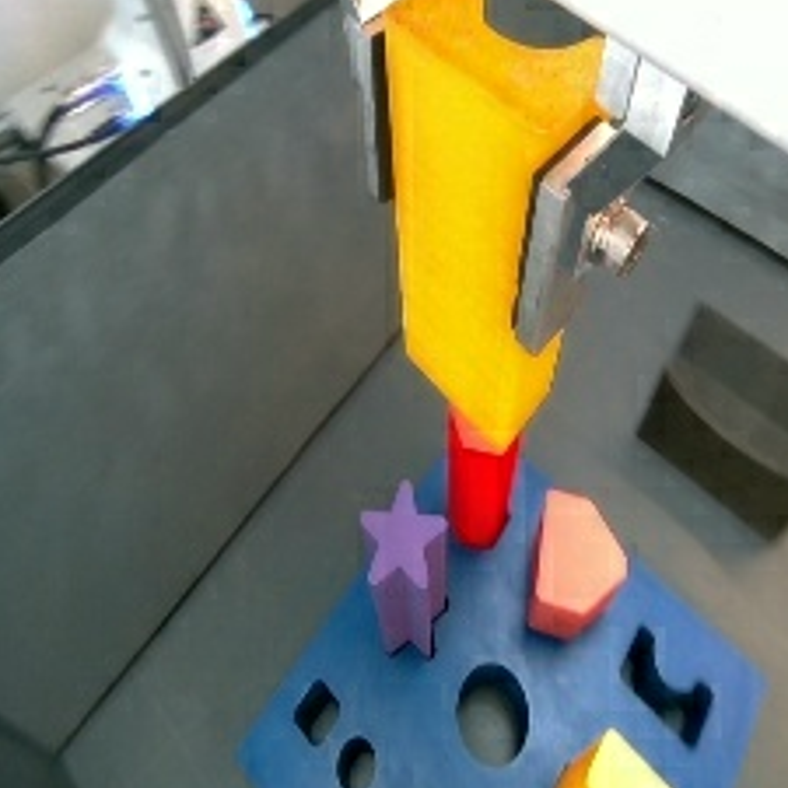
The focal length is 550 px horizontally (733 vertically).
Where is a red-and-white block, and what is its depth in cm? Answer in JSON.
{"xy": [579, 565], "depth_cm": 31.5}
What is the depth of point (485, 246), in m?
0.147
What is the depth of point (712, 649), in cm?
34.1
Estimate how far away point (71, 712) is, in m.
0.364
